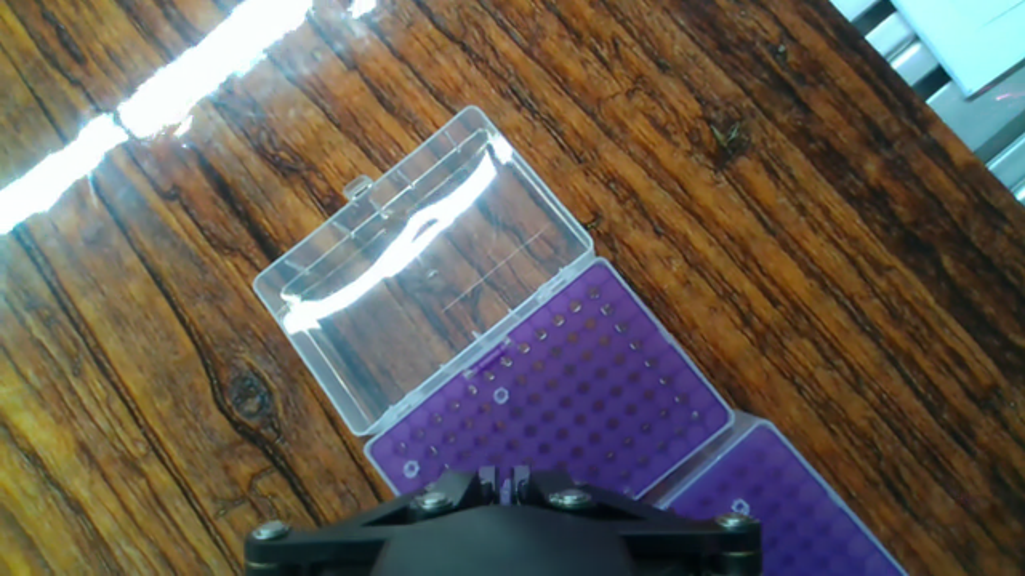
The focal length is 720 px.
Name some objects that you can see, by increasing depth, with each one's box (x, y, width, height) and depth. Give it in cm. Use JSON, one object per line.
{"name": "purple plastic storage box", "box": [657, 413, 249, 163], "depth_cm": 27.4}
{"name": "purple plastic storage box", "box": [367, 259, 365, 237], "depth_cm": 28.1}

